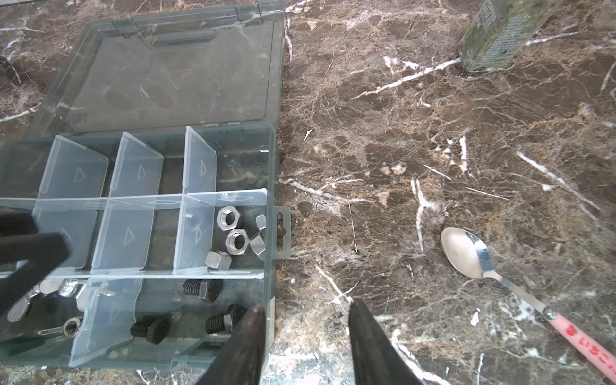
Question: Would the NumPy slice img[:, :img.shape[1] // 2] include the part of the grey organizer box at (x=146, y=146)?
Answer: Yes

Question: Suppose a toy car drives from the spoon at (x=467, y=253) straight to the photo's right side. Does it have to cross the middle of the photo?
Answer: No

Question: After a pan to centre the grey organizer box at (x=146, y=146) that goes twice as far as needed, on which side of centre does the grey organizer box at (x=146, y=146) end up, left or right?
Answer: Right

